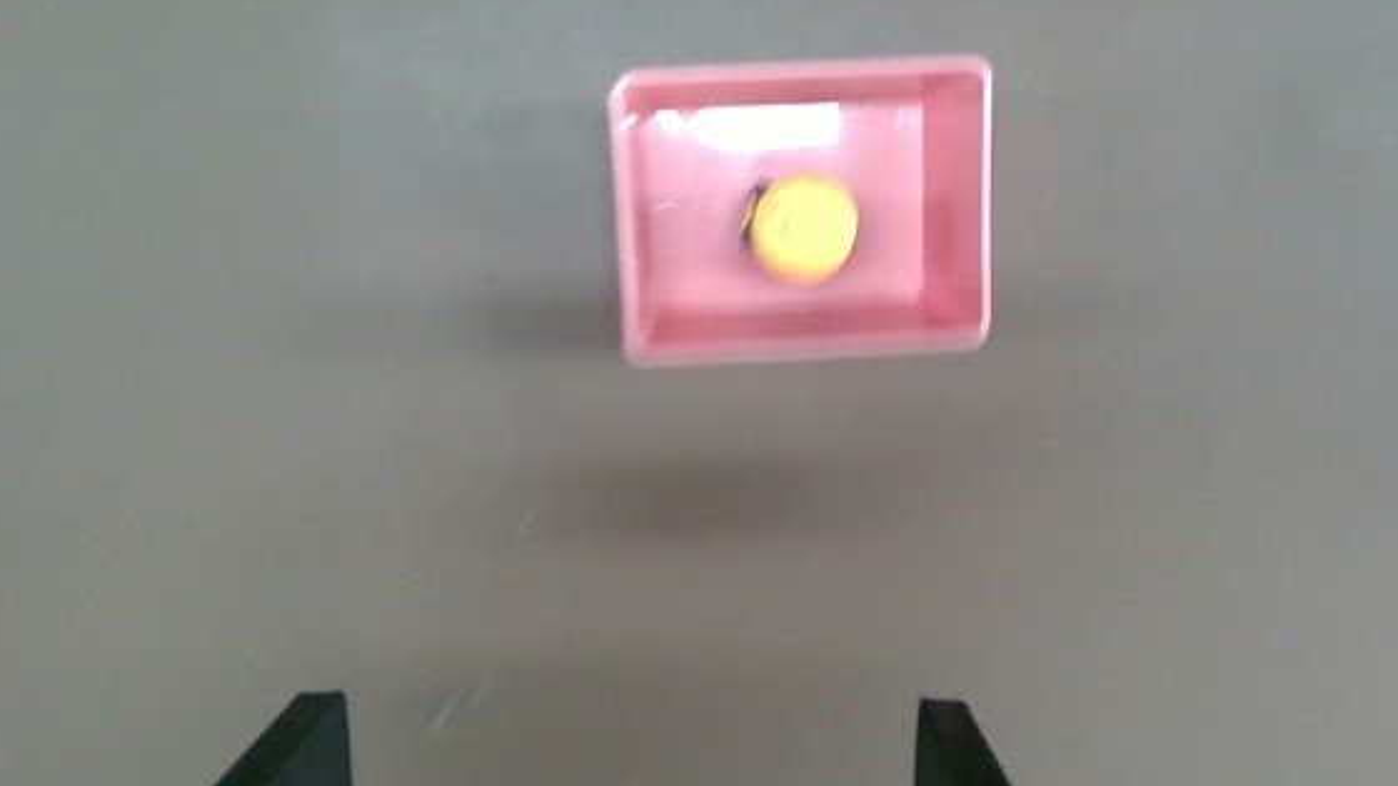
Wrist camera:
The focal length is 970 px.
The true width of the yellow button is 4.2 cm.
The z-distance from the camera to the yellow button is 35.8 cm.
